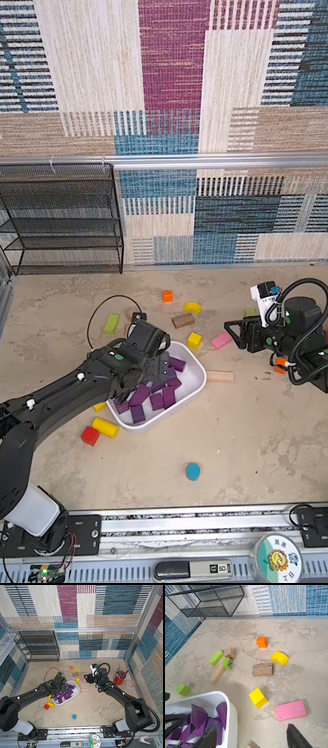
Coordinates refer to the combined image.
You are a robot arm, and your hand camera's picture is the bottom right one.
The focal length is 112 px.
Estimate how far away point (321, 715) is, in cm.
23.0
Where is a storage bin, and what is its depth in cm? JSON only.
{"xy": [232, 716], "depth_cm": 25.6}
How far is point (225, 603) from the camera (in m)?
0.536
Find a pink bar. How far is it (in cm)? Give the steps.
Pixel: (291, 710)
Edges: (276, 714), (304, 707)
Span in pixels = √((304 - 276)² + (714 - 707)²) = 29 px
Actual span ≈ 6.2 cm
Distance = focal length × actual span / span in pixels = 112 × 6.2 / 29 = 23.9 cm
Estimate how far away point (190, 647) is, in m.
0.594
